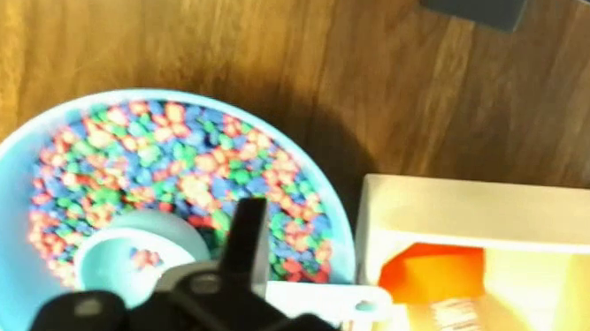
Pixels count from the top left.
Is the gap between the camera and the point at [144, 290] smaller than 18 in? Format: JSON
=> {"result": true}
distance from camera to the point at [106, 33]? (Unit: inches) Roughly is fine. Format: JSON
=> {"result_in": 13}
What is the depth value of the point at [380, 168]? (Unit: inches) Roughly is fine. Format: JSON
=> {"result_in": 14}
If I'm looking through this camera, how far away is the point at [344, 101]? (Unit: inches) Roughly is fine. Format: JSON
=> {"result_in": 13}
